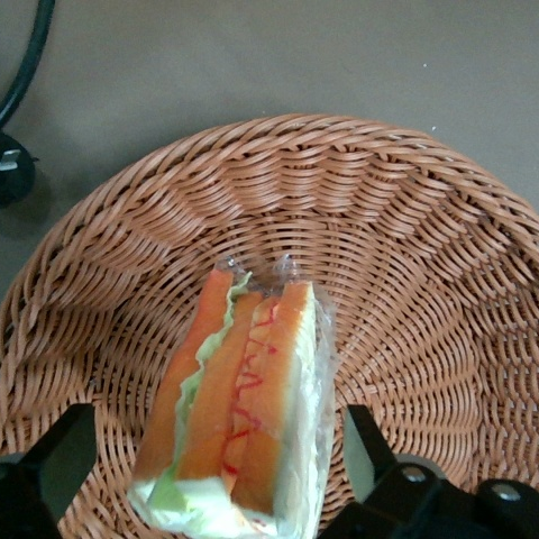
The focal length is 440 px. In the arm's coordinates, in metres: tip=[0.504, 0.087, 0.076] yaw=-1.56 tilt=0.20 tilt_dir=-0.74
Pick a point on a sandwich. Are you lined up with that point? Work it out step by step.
Sandwich: pixel (236, 421)
Going straight down, the gripper lands at: (223, 414)
Error right in the image ≈ 0.001 m
Error up in the image ≈ 0.010 m
Image right, in the arm's axes = (cos(yaw), sin(yaw)) = (cos(-1.56), sin(-1.56)) = (0.011, -1.000)
Image up, in the arm's axes = (-sin(yaw), cos(yaw)) = (1.000, 0.011)
Move = error right × image right + error up × image up = 0.001 × (0.011, -1.000) + 0.010 × (1.000, 0.011) = (0.010, -0.001) m
Goal = tip + move = (0.504, 0.087) + (0.010, -0.001) = (0.514, 0.086) m
Length of the move = √(0.010² + (-0.001)²) = 0.010 m
Lined up (within 0.02 m)? 0.010 < 0.02, so yes
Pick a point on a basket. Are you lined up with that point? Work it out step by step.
Basket: pixel (432, 282)
Going straight down, the gripper lands at: (223, 414)
Error right in the image ≈ 0.120 m
Error up in the image ≈ 0.046 m
Image right, in the arm's axes = (cos(yaw), sin(yaw)) = (cos(-1.56), sin(-1.56)) = (0.011, -1.000)
Image up, in the arm's axes = (-sin(yaw), cos(yaw)) = (1.000, 0.011)
Move = error right × image right + error up × image up = 0.120 × (0.011, -1.000) + 0.046 × (1.000, 0.011) = (0.047, -0.119) m
Goal = tip + move = (0.504, 0.087) + (0.047, -0.119) = (0.551, -0.032) m
Length of the move = √(0.047² + (-0.119)²) = 0.128 m
Lined up (within 0.02 m)? 0.128 ≥ 0.02, so no
